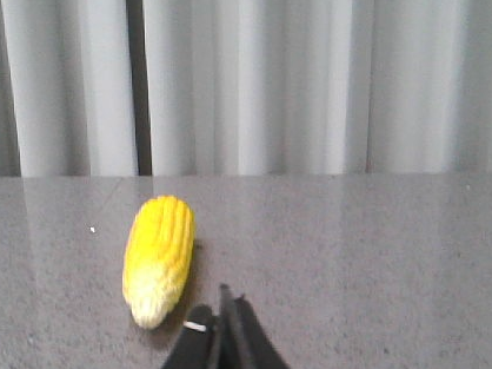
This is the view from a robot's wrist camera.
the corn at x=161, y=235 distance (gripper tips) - 310mm
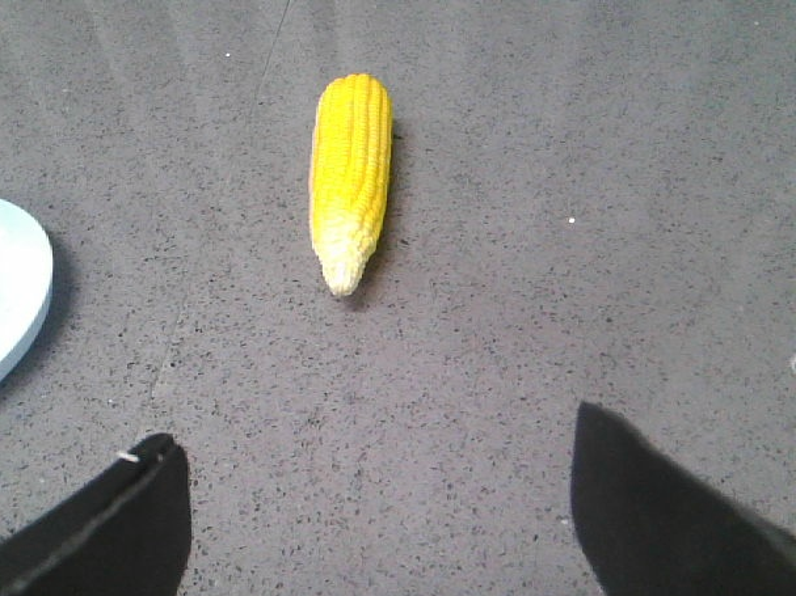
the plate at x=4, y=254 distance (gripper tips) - 354mm
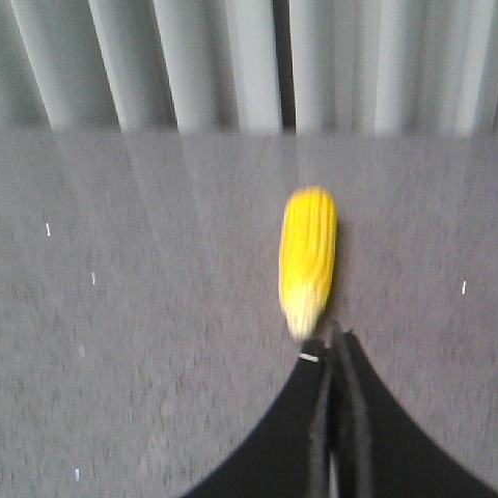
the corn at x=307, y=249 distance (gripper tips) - 318mm
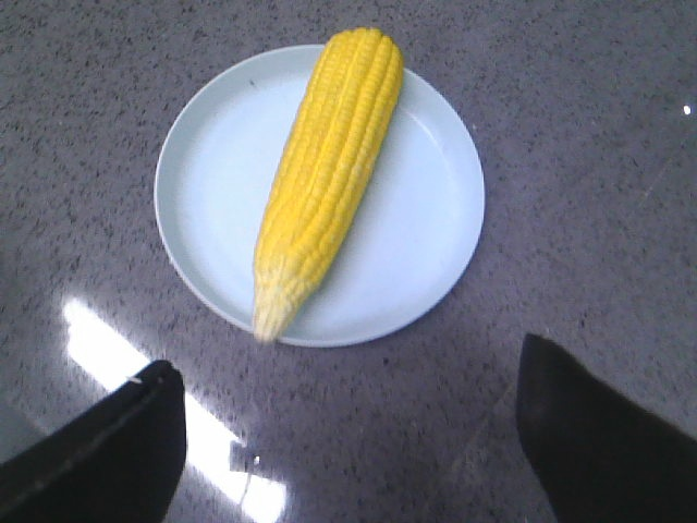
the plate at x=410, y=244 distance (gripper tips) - 203mm
